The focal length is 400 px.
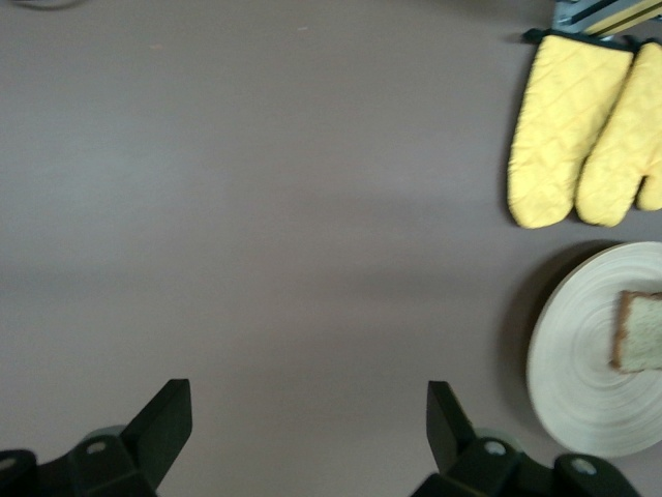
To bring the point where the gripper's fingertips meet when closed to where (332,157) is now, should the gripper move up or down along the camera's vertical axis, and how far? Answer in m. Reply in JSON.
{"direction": "up", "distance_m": 0.173}

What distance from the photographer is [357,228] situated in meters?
0.485

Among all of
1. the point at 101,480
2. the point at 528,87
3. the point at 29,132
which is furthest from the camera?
the point at 528,87

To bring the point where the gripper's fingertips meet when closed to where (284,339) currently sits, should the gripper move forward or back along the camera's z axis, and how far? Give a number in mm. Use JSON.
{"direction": "forward", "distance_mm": 327}

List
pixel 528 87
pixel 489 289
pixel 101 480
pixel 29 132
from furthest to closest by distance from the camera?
1. pixel 489 289
2. pixel 528 87
3. pixel 29 132
4. pixel 101 480

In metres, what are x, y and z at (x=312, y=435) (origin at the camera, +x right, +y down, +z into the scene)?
(-0.028, 0.237, 0.518)

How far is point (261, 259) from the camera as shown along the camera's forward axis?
0.470m

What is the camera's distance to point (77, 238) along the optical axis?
43.1 cm

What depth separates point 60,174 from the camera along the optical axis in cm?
41.9

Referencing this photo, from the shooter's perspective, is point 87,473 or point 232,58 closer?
point 87,473

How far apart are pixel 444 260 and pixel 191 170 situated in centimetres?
32.2

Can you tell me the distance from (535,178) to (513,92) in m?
0.109

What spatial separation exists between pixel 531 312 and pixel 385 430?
0.255 m

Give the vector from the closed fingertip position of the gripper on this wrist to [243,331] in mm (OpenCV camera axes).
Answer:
(-98, 32, 316)

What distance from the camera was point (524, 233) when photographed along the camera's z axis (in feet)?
1.724

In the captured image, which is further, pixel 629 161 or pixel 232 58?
pixel 629 161

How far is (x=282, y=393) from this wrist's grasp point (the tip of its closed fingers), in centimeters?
36.1

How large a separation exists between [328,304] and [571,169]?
0.351 metres

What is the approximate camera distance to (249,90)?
43.8cm

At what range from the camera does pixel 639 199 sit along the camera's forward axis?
0.535 meters

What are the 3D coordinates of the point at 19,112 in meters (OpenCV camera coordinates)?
(-0.320, -0.142, 0.403)

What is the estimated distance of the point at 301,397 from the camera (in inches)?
19.95

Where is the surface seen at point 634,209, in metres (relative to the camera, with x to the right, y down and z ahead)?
(0.416, -0.060, 0.549)

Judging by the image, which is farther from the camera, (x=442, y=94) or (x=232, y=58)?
(x=442, y=94)

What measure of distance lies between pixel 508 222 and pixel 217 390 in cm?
42.4

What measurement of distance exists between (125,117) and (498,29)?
1.434ft

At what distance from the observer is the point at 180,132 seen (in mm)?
432
